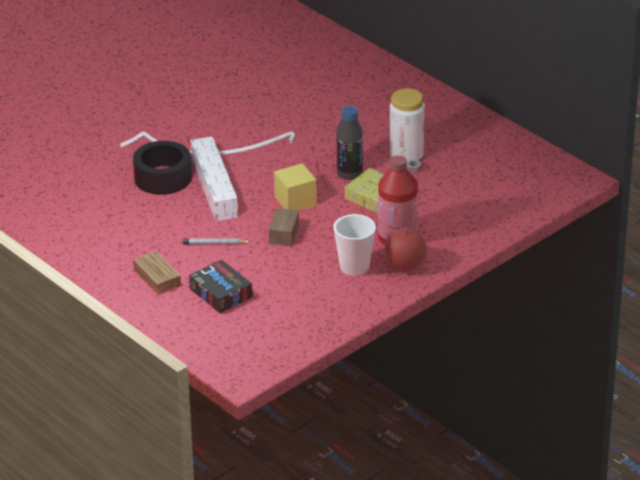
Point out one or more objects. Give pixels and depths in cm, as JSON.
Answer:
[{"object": "pen", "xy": [212, 241], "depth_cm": 422.6}, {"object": "cup", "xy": [354, 243], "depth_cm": 410.3}]

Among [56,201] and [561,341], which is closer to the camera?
[56,201]

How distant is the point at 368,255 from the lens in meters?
4.139

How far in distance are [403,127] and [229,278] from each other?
49.0cm

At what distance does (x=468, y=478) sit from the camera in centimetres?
500.5

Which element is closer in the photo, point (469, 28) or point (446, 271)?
point (446, 271)

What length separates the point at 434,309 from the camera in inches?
196.17

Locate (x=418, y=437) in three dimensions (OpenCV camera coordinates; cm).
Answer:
(20.9, 41.8, 511.0)

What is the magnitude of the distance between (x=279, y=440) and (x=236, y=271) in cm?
105.9

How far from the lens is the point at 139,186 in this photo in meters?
4.366

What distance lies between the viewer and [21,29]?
4.816m

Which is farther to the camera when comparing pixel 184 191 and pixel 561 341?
pixel 561 341

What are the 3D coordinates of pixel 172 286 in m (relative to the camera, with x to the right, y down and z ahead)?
(-0.252, 0.080, 4.126)

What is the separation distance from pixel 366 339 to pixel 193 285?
31.4 cm

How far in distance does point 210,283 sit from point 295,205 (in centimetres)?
28.8

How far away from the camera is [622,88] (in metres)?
4.260

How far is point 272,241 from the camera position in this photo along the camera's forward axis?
13.865 feet

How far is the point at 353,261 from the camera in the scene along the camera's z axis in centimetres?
413.3
